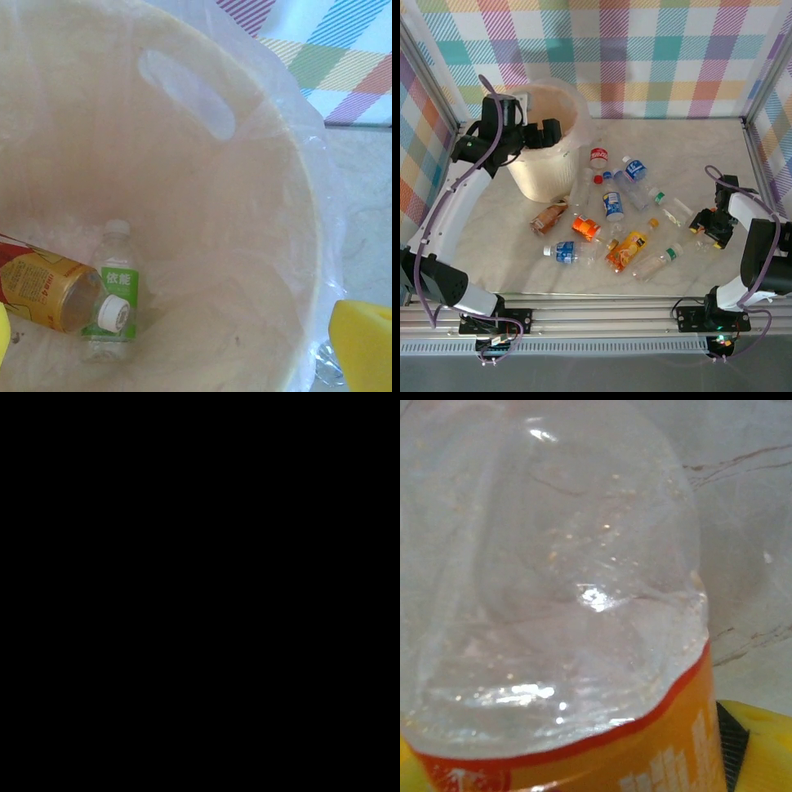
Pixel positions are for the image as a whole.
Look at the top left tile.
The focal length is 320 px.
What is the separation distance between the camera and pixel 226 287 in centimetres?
20.7

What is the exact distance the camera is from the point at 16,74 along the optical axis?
22.4 centimetres

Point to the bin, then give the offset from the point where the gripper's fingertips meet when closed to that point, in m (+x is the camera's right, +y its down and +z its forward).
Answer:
[253, 270], offset (0.040, 0.006, 0.091)

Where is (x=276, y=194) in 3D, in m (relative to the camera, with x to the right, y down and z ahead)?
(0.045, -0.001, 0.187)

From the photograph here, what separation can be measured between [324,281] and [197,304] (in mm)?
115

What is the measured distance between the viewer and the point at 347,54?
55.1 centimetres

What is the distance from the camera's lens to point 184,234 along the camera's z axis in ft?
0.958

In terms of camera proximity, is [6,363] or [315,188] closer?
[315,188]

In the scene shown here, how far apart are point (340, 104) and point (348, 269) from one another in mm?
335

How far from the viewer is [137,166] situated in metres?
0.305

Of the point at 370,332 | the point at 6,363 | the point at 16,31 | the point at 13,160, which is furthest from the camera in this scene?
the point at 6,363

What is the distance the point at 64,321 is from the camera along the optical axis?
0.276 metres

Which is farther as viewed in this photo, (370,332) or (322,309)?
(322,309)

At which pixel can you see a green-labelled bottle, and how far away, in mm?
[114, 290], 340 mm

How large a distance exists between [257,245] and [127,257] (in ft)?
0.734

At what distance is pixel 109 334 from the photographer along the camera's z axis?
1.074 feet

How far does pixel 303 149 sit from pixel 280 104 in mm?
31

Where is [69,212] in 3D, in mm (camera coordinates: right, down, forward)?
(-159, 21, 392)

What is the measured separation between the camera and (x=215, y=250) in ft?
0.792
